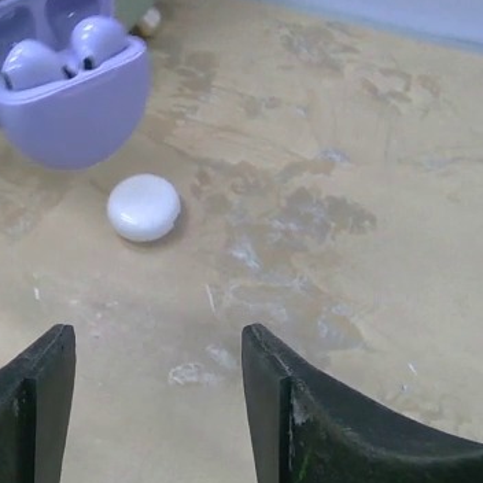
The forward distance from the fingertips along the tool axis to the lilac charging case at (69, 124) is 49 mm.
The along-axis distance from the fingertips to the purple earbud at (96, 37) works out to 65 mm.
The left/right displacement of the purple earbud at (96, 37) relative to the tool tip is 17 mm left.
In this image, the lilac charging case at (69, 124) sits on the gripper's left.
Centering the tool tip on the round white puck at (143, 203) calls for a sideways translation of 11 mm left.
